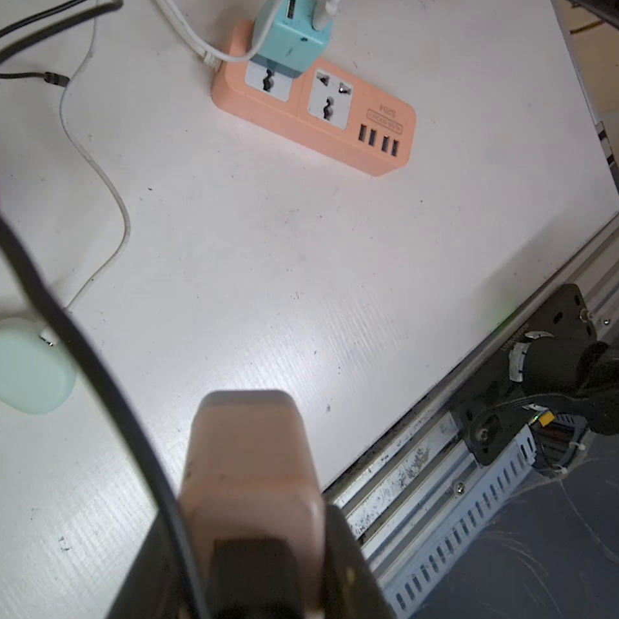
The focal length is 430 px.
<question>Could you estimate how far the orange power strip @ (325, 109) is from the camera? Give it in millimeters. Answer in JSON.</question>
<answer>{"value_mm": 310}</answer>
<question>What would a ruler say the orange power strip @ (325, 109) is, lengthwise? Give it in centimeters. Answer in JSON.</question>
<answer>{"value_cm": 15.5}</answer>
